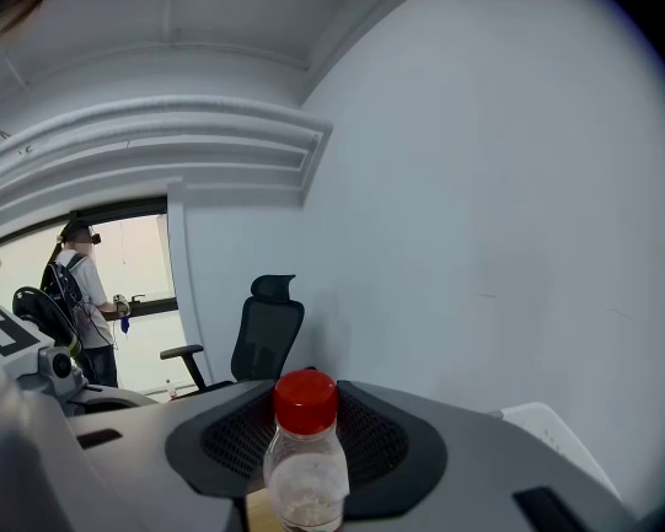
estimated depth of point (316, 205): 1.36 meters
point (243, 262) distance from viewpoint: 1.29 meters
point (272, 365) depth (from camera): 0.84 meters
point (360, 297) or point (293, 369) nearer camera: Point (360, 297)
